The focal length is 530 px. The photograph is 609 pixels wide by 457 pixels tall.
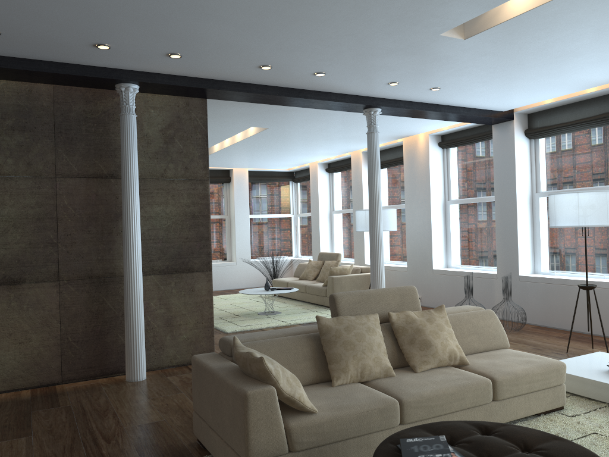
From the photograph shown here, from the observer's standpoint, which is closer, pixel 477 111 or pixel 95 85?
pixel 95 85

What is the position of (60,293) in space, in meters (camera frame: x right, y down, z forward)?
(-2.36, 0.63, 5.11)

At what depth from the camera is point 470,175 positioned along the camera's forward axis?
8778 mm

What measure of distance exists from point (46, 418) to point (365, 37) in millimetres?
3996

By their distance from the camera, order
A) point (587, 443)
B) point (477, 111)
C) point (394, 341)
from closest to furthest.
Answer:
1. point (587, 443)
2. point (394, 341)
3. point (477, 111)

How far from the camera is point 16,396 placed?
15.6 feet

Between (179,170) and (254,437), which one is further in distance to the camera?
(179,170)

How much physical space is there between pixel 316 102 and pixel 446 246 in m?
4.28

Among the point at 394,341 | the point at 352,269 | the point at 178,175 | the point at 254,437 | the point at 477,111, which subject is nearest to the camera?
the point at 254,437

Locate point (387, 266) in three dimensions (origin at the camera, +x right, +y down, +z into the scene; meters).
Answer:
(1.61, 0.74, 10.22)

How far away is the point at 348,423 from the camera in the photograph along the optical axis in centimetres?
301

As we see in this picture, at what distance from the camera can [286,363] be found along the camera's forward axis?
3467 millimetres

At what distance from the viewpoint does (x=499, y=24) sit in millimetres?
4184

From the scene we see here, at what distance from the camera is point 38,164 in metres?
5.04

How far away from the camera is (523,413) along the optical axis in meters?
3.70

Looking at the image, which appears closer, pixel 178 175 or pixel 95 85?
pixel 95 85

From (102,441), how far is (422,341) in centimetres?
235

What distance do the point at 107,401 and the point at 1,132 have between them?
2651 mm

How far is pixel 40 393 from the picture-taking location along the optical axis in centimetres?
483

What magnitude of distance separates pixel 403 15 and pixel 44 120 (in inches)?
137

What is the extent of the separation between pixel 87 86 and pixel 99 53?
725mm

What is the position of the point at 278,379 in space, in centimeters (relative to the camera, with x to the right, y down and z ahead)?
(-14, 82, 285)

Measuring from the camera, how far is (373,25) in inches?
162
